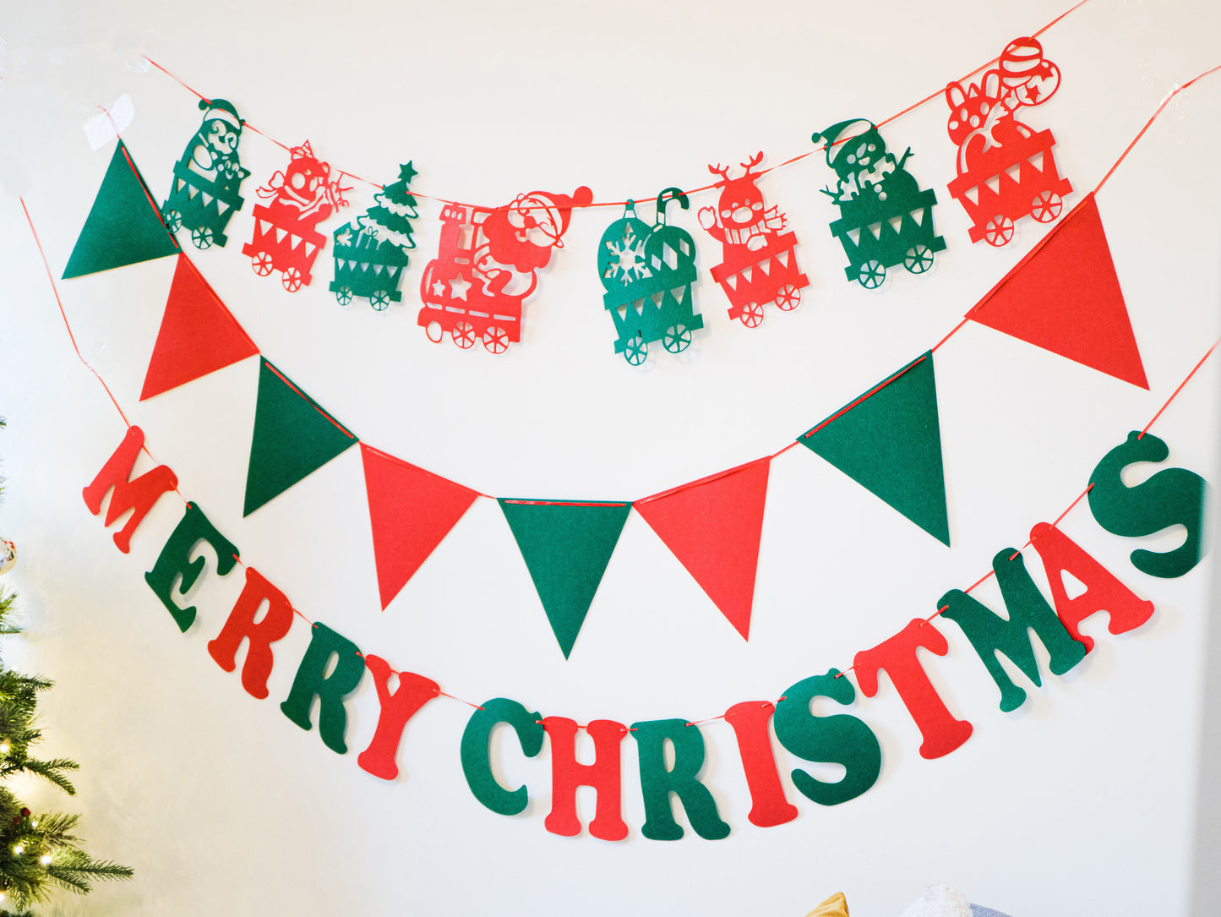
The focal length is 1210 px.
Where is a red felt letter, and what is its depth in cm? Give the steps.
Position in the image: (913, 685)
Endpoints: (889, 640), (950, 751)
Apparent size = √((950 - 889)² + (751 - 640)²) = 127 px
True size ≈ 13.1 cm
Distance = focal length × true size / apparent size = 1210 × 13.1 / 127 = 124.8 cm
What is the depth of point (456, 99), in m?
1.42
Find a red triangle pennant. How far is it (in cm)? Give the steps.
Position in the image: (1067, 299)
Endpoints: (1036, 248), (1141, 387)
Apparent size = √((1141 - 1036)² + (387 - 248)²) = 174 px
True size ≈ 17.3 cm
Distance = focal length × true size / apparent size = 1210 × 17.3 / 174 = 120.3 cm
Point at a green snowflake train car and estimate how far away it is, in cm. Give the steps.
Position in the image: (649, 281)
Endpoints: (644, 360), (657, 195)
Apparent size = √((657 - 644)² + (360 - 195)²) = 166 px
True size ≈ 18.3 cm
Distance = focal length × true size / apparent size = 1210 × 18.3 / 166 = 133.4 cm
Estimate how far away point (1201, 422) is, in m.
1.15
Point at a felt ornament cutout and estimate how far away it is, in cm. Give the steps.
Position in the image: (1006, 145)
Endpoints: (1001, 243), (1009, 43)
Apparent size = √((1009 - 1001)² + (243 - 43)²) = 200 px
True size ≈ 20.0 cm
Distance = focal length × true size / apparent size = 1210 × 20.0 / 200 = 121.0 cm
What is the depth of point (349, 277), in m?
1.45
